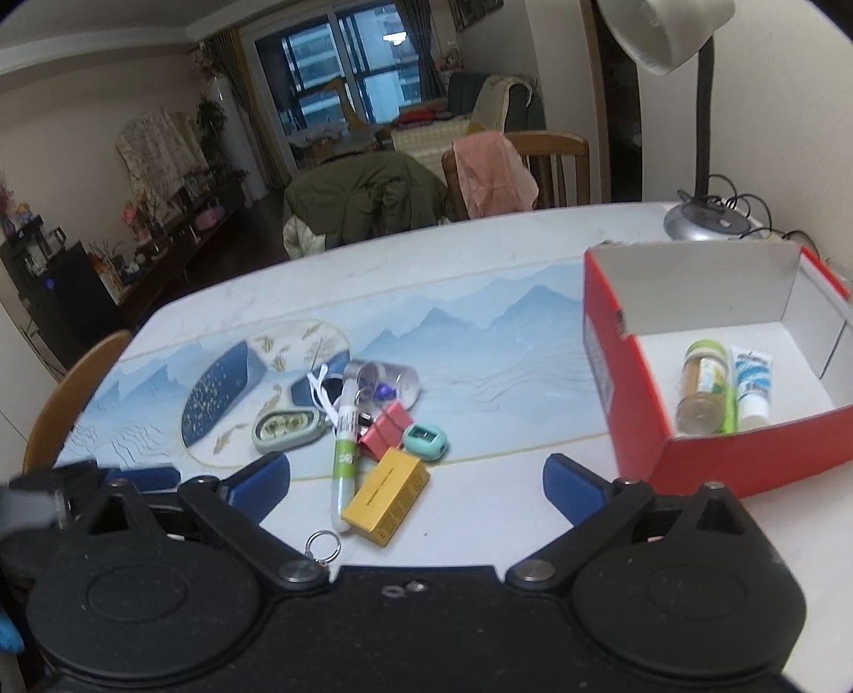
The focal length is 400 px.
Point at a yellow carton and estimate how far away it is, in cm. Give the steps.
Location: (389, 492)
Opposite edges: (365, 479), (409, 509)
Apparent size = √((409 - 365)² + (509 - 479)²) = 53 px
Actual size ≈ 4.1 cm
Distance = focal length · actual size / apparent size = 400 · 4.1 / 53 = 30.9 cm
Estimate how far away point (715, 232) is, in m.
0.445
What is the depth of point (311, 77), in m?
3.731
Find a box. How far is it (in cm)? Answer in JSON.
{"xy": [653, 299], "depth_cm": 34.6}
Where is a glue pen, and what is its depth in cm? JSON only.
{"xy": [347, 412], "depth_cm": 35.0}
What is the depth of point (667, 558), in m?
0.053
